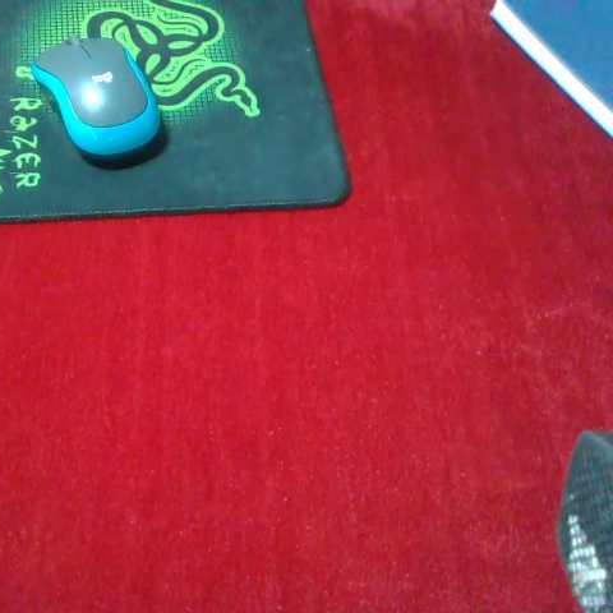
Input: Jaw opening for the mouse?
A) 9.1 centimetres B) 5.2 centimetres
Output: B
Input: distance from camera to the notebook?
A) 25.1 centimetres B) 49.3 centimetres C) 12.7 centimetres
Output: B
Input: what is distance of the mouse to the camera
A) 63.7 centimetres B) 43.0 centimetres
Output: B
